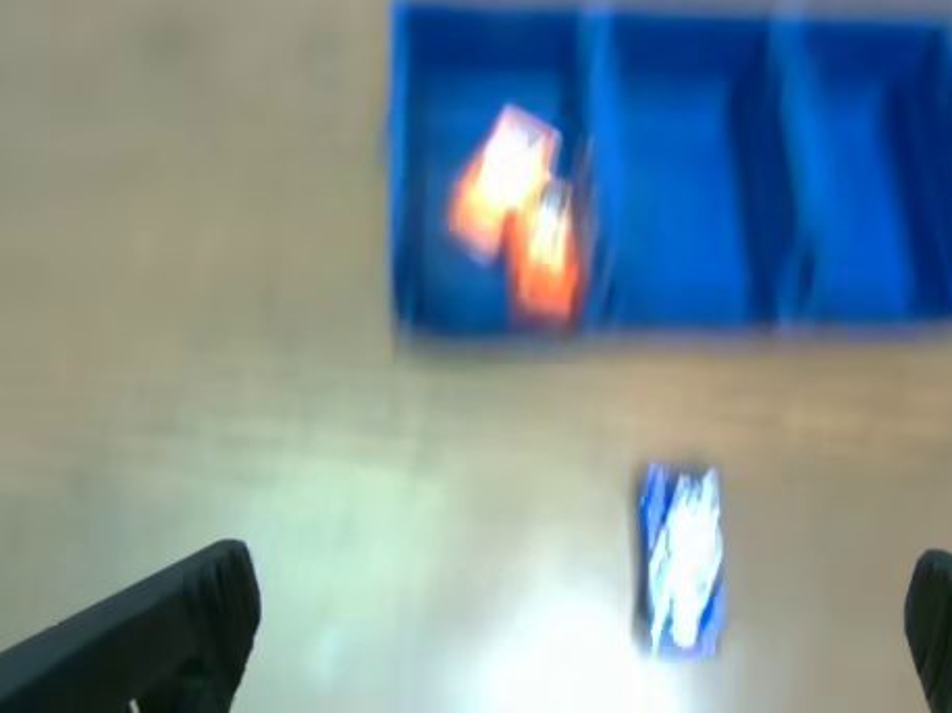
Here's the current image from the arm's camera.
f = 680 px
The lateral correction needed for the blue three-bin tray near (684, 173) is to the right.
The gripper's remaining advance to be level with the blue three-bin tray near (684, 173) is 0.334 m.
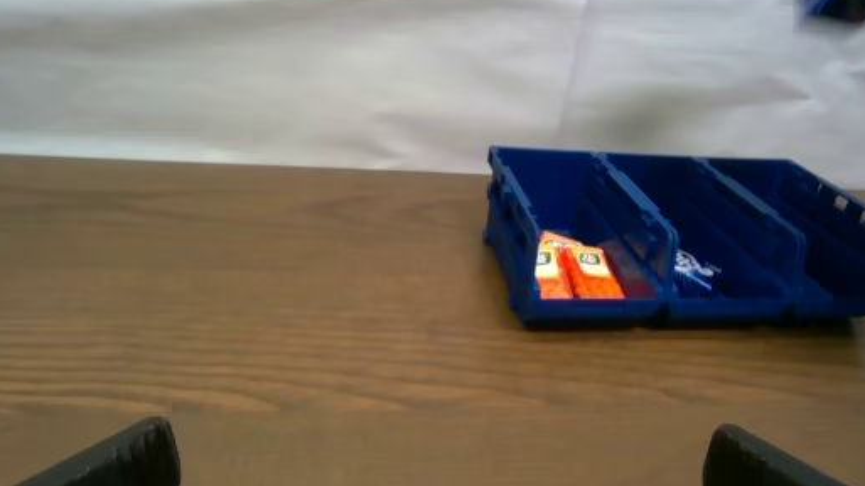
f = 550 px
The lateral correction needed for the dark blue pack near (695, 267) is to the right.
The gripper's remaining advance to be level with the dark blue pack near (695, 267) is 0.332 m.
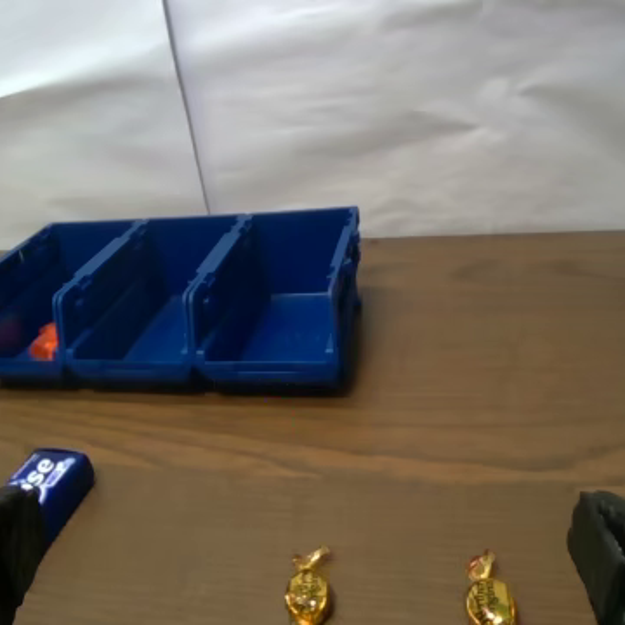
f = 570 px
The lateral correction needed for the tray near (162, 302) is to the left.
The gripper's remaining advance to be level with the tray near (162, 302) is 0.391 m.
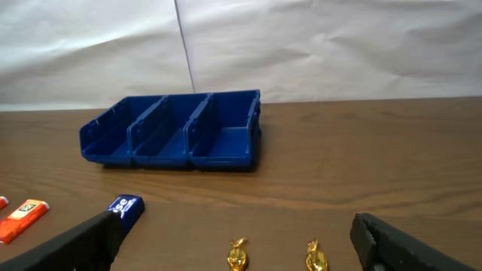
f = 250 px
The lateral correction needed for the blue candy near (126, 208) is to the left.
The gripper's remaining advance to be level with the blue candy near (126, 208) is 0.163 m.
